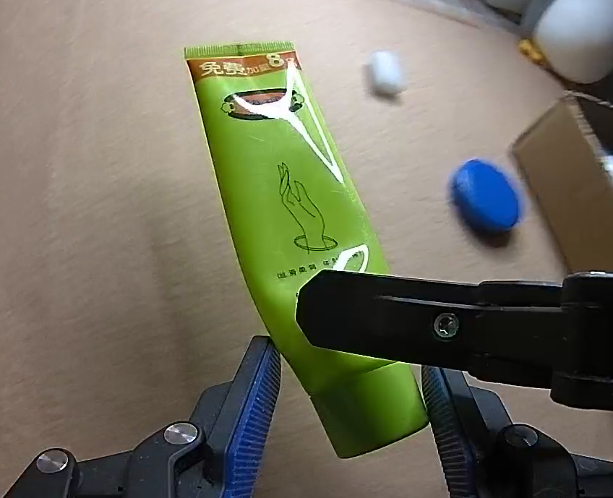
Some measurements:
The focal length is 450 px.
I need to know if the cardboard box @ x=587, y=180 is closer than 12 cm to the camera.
no
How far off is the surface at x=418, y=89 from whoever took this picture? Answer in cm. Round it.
30 cm
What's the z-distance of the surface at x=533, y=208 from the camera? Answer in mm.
284 mm
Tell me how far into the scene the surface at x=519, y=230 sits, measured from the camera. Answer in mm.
267 mm
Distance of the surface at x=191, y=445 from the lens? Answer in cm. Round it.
8 cm
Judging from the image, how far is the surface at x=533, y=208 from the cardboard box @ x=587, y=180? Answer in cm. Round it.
5 cm
